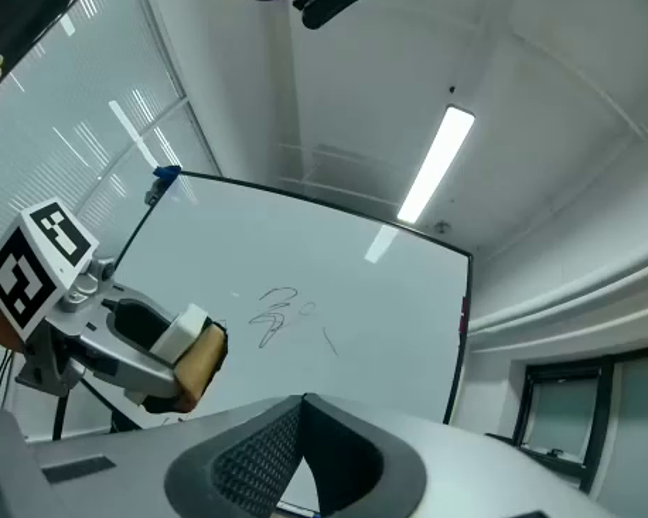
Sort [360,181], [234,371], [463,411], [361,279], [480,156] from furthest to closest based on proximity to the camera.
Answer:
[360,181]
[480,156]
[463,411]
[361,279]
[234,371]

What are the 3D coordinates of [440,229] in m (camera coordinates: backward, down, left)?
(-2.294, -0.349, -1.327)

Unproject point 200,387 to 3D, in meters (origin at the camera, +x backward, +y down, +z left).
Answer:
(-0.130, 0.097, 0.095)

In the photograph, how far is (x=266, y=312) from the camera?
0.573 metres

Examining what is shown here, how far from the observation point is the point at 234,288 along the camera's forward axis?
0.596m

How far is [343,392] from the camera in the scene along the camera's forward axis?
1.604 ft

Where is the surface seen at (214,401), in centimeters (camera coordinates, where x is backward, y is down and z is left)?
(-44.3, 36.8, 28.6)

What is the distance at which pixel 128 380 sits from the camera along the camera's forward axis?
10.8cm

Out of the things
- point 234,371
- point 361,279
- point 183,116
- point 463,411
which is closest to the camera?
point 234,371

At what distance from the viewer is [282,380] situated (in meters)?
0.491

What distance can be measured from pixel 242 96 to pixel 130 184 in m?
1.297

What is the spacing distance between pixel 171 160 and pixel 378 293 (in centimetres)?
144.8

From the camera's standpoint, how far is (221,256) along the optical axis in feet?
2.098

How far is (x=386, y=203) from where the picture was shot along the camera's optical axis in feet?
8.131

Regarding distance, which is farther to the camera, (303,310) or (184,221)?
(184,221)

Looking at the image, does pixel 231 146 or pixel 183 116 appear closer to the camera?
pixel 183 116

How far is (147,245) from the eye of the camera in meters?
0.637

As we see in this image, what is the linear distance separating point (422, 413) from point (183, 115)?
1960 mm

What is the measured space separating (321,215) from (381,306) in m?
0.364

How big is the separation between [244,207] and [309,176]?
2008 mm

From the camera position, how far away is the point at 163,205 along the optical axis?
28.41 inches

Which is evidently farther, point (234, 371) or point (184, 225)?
point (184, 225)

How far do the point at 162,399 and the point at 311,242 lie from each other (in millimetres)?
592
